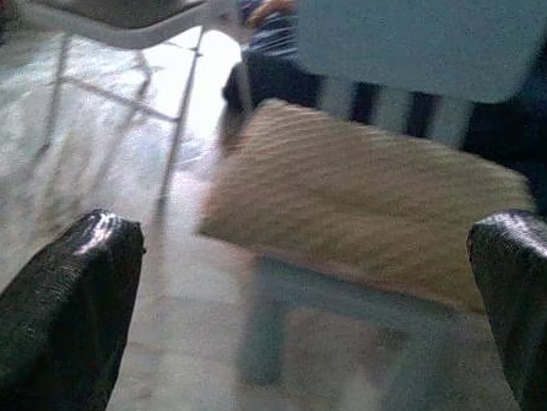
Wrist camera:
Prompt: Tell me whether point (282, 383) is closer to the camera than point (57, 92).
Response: Yes

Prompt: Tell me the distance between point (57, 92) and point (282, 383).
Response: About 93.5 centimetres

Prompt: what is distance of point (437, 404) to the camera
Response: About 86.8 centimetres

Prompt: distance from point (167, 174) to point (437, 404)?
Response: About 74.4 centimetres

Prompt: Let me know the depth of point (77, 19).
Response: About 98.6 centimetres

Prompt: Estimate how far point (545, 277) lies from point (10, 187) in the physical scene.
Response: About 132.1 centimetres

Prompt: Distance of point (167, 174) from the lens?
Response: About 117.8 centimetres

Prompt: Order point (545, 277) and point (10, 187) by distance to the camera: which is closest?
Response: Point (545, 277)

